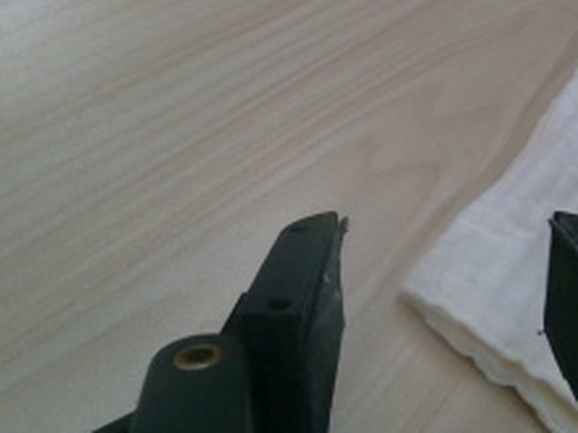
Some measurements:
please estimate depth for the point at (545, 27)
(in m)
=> It's 0.233 metres away.
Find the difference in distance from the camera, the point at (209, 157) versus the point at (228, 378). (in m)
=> Around 0.108 metres, I think.
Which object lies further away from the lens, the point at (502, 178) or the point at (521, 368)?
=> The point at (502, 178) sits farther back.
